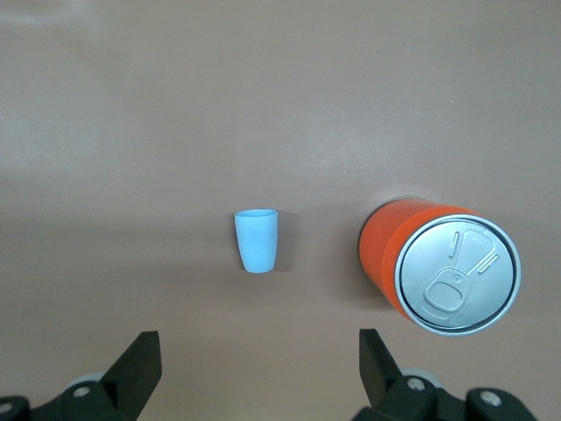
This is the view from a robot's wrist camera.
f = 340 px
1. is the point at <445, 224> behind the cup depth-wise
If it isn't there, say "skip".
No.
2. Which is the closer of the two, the point at <337, 268> or the point at <420, 378>?
The point at <420, 378>.
3. Locate the tape and estimate the distance from the camera (cm). If it isn't there, say "skip".
skip
